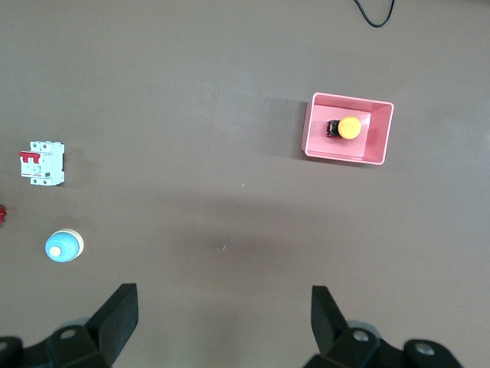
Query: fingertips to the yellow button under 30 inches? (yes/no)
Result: yes
